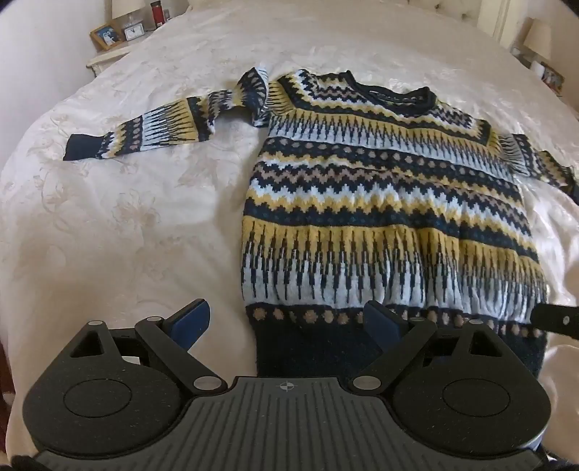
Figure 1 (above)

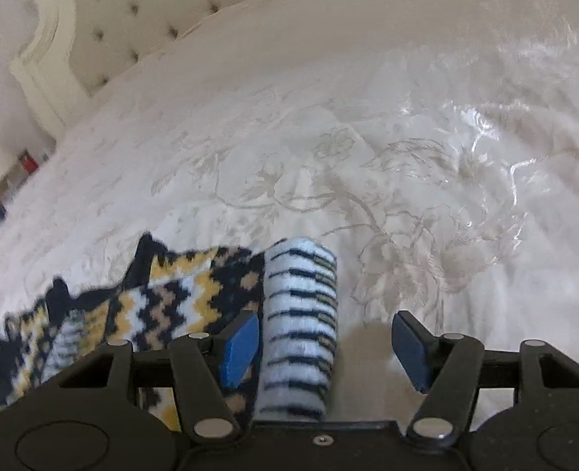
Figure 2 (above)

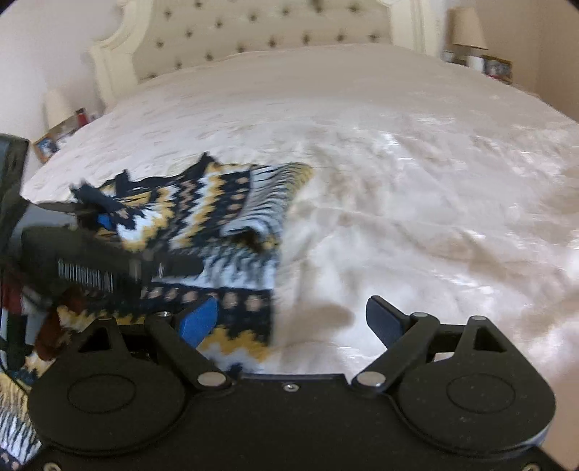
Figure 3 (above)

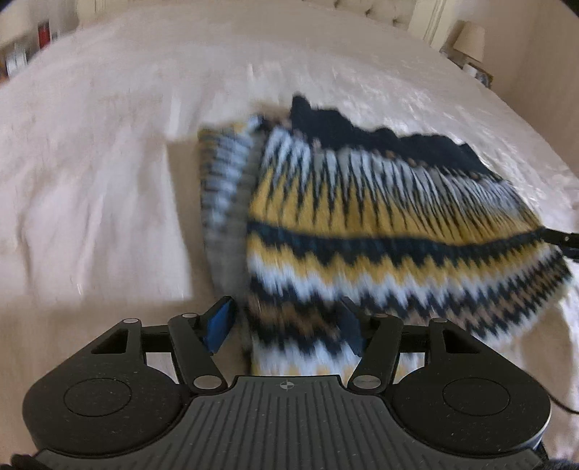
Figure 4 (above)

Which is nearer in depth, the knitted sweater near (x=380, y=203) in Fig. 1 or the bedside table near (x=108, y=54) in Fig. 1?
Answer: The knitted sweater.
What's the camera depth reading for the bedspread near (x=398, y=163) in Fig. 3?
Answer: 28.3 cm.
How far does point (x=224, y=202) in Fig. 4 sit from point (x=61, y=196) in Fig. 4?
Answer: 12.2 cm.
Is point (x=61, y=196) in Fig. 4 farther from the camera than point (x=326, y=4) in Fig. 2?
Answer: Nope.
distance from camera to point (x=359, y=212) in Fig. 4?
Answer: 17.5 cm.
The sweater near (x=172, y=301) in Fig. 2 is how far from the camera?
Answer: 22.2 cm.
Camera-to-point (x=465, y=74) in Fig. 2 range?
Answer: 25.6 cm.
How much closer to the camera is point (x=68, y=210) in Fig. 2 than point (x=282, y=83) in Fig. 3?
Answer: 10.1 cm.
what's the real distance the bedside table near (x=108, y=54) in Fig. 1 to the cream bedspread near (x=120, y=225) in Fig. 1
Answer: 136.0 cm.
